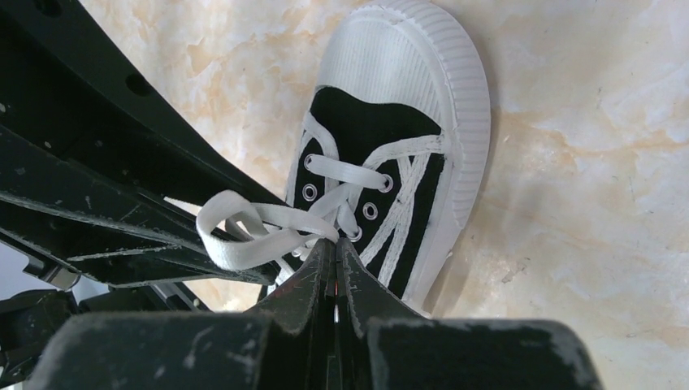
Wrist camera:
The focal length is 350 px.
[request] Tell me how far into the scene the spot at pixel (335, 150) sits, measured from the camera. No need to be exact.
[reply] Roughly 7 in.
[request] The spot at pixel (630, 369) vs the spot at pixel (56, 179), which is nearer the lens?
[reply] The spot at pixel (56, 179).
[request] Tell me the distance from the viewpoint to the spot at pixel (425, 281). No need to be exact.
[reply] Roughly 7 in.
[request] Is the spot at pixel (591, 21) nearer to the camera than the spot at pixel (173, 84), or the other way round?
[reply] The spot at pixel (591, 21).
[request] Need depth of the spot at pixel (305, 118) from the camera. No need to be exact.
[reply] Roughly 7 in.
